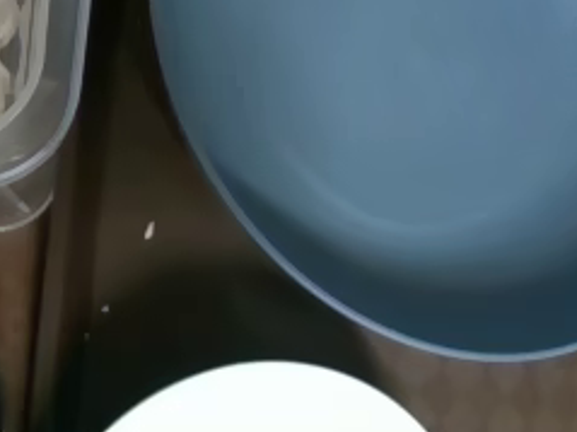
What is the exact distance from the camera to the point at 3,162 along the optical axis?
12.8 cm

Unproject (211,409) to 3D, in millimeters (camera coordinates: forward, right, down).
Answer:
(209, -21, 52)

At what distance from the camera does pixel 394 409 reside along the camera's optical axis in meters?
0.203

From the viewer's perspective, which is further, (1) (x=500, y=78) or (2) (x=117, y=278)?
(1) (x=500, y=78)

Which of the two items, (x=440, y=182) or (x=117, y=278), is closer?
(x=117, y=278)

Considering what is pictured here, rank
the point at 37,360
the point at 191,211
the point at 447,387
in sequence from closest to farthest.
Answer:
the point at 37,360
the point at 191,211
the point at 447,387

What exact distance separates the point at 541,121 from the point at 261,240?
0.472 feet

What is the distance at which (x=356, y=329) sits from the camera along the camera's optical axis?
254 millimetres

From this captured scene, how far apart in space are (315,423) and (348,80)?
0.113m

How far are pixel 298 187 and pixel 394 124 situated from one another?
0.043 meters

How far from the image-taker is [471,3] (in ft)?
0.945

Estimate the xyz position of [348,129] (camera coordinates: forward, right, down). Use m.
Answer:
(0.263, 0.020, -0.028)

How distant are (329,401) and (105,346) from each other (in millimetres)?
67

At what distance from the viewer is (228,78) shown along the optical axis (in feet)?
0.809

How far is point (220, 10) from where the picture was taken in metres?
0.249

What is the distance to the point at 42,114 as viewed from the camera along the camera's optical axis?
13.1cm

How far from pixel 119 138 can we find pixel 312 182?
63 millimetres

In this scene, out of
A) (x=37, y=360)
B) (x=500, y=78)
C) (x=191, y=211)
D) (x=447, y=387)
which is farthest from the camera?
(x=500, y=78)

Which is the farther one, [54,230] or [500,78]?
[500,78]

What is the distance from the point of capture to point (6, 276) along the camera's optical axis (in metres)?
0.219

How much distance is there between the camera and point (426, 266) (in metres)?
0.263

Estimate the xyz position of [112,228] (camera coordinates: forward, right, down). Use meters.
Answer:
(0.232, -0.053, 0.004)

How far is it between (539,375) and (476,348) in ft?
0.247
